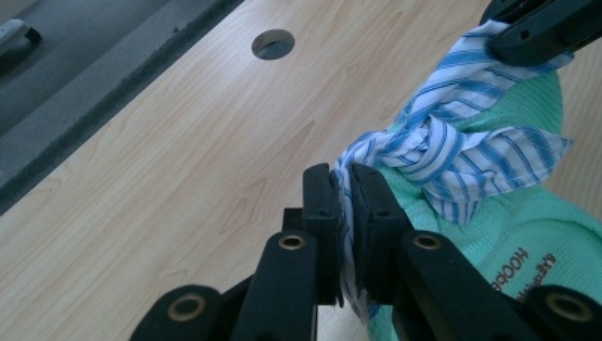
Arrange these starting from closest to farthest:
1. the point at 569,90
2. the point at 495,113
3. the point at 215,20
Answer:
the point at 495,113 < the point at 569,90 < the point at 215,20

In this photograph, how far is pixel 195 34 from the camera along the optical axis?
128.5cm

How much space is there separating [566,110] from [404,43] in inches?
6.24

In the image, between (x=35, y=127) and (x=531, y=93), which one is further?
(x=35, y=127)

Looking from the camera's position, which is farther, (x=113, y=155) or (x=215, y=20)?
(x=215, y=20)

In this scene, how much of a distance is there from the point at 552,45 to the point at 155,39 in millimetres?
1400

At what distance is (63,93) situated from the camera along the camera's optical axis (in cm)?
120.0

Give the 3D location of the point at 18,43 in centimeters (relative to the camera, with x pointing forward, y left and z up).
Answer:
(132.6, 114.5, 51.4)

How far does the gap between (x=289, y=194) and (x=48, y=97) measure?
4.394ft

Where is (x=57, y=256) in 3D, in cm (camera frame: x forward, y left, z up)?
(28.0, 21.1, -7.5)

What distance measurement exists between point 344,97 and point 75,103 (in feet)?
4.00

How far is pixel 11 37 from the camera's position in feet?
4.24

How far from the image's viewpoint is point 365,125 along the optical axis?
29.6 centimetres

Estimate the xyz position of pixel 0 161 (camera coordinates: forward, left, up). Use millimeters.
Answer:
(1096, 1010, 30)

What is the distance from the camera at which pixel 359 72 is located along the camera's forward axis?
0.33 m

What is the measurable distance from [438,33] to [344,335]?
0.30m

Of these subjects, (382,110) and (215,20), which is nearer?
(382,110)

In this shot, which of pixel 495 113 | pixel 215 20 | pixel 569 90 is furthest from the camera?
pixel 215 20

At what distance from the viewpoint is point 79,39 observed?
1.33 m

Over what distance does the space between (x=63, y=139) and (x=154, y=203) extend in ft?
3.53

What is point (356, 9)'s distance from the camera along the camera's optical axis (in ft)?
1.21

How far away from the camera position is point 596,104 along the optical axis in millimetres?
273

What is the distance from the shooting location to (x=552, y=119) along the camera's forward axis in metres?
0.14
